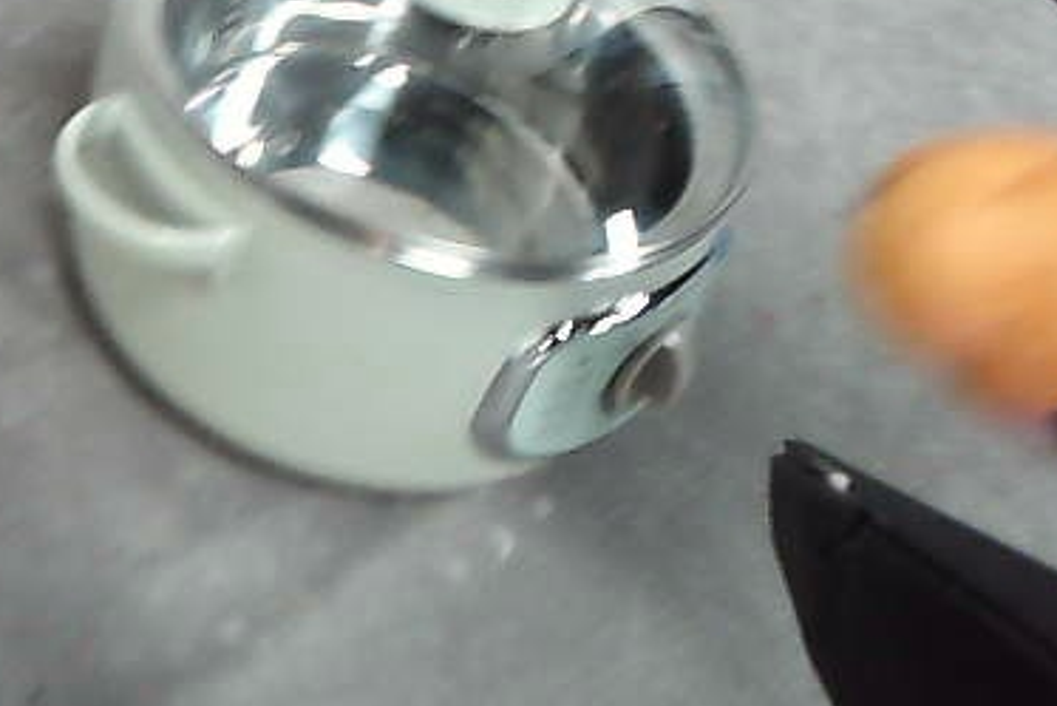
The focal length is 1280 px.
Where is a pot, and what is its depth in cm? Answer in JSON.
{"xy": [398, 165], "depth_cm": 57.8}
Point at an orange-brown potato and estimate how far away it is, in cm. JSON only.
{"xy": [1010, 250], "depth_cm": 27.2}
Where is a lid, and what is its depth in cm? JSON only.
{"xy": [474, 117], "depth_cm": 56.5}
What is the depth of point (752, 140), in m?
0.466
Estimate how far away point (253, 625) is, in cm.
43.8
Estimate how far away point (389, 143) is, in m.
0.574
